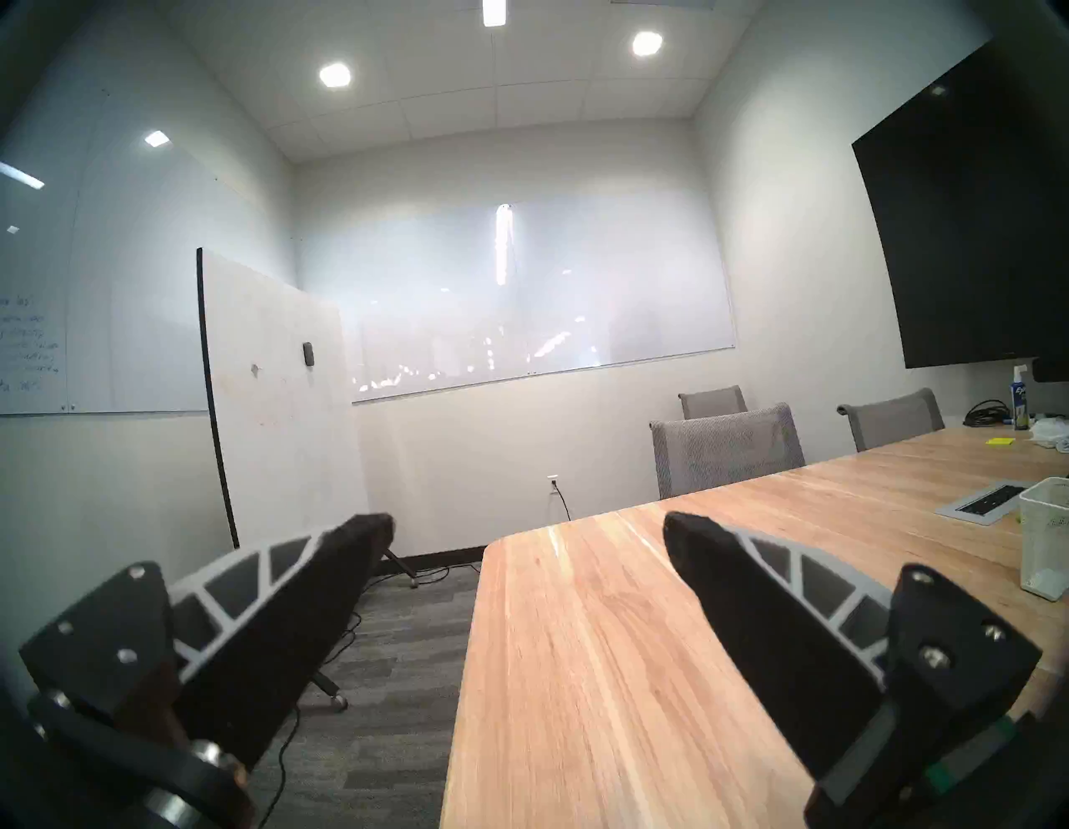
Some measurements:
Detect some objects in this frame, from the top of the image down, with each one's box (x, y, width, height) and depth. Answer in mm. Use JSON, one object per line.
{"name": "glossy wall whiteboard", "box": [305, 188, 429, 213], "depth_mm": 2734}
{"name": "white rolling whiteboard", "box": [201, 250, 167, 297], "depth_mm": 1763}
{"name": "gray mesh chair", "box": [679, 385, 68, 35], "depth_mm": 2704}
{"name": "gray mesh chair", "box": [836, 387, 109, 65], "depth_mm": 1161}
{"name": "gray mesh chair", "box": [650, 403, 155, 95], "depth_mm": 1250}

